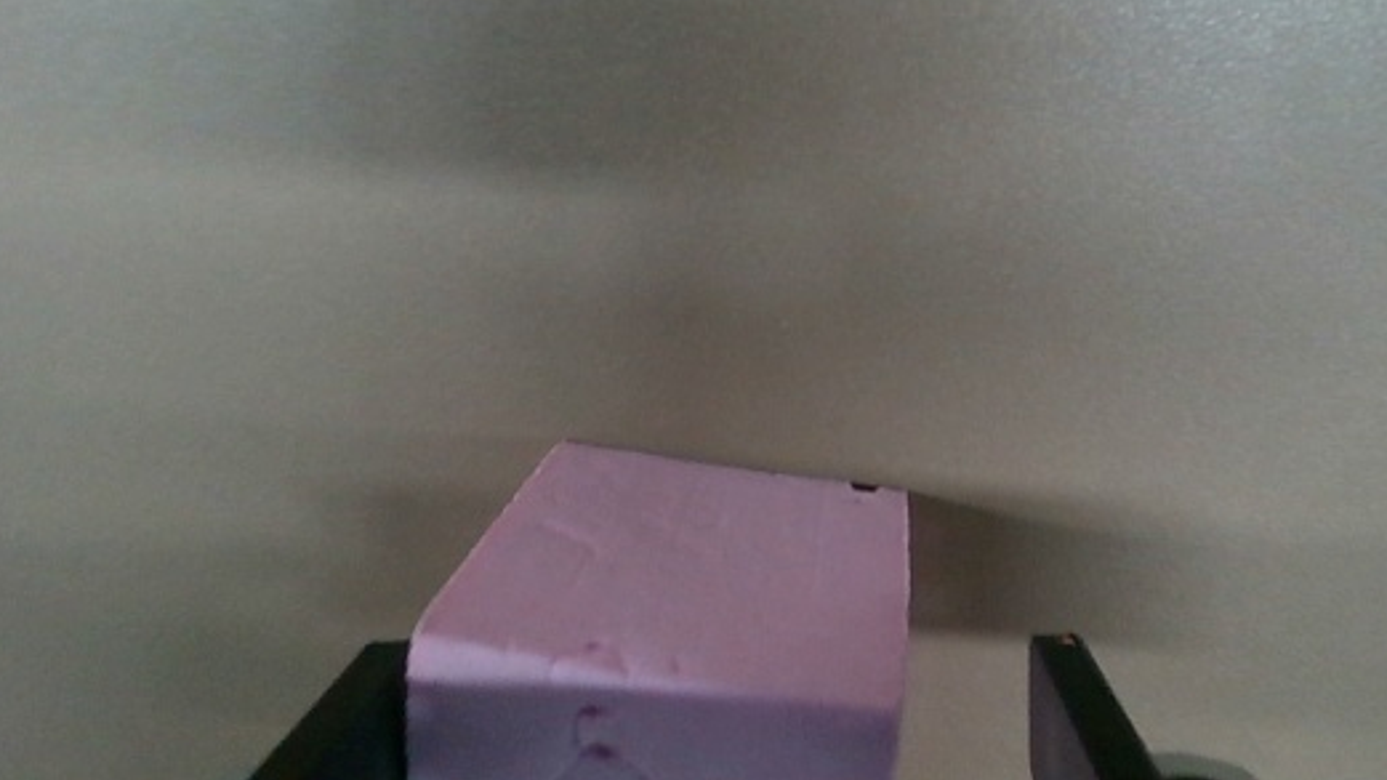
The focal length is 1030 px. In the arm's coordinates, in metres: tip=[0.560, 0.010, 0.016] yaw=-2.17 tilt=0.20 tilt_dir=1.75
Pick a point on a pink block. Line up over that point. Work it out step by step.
Pink block: at (658, 698)
Spot straight below the gripper: (729, 650)
Gap right in the picture ≈ -0.001 m
Gap up in the picture ≈ 0.020 m (as if seen from straight overhead; perspective puts the point's pixel below the landing spot)
Picture right, in the arm's axes = (cos(yaw), sin(yaw)) = (cos(-2.17), sin(-2.17)) = (-0.564, -0.826)
Picture up, in the arm's axes = (-sin(yaw), cos(yaw)) = (0.826, -0.564)
Move = gap right * picture right + gap up * picture up = -0.001 * (-0.564, -0.826) + 0.020 * (0.826, -0.564) = (0.017, -0.010) m
New position = tip + move = (0.560, 0.010) + (0.017, -0.010) = (0.577, 0.000) m
Distance to move = sqrt(0.017^2 + (-0.010)^2) = 0.01972 m
Lined up to begin with (within 0.02 m)? 0.01972 < 0.02, so yes
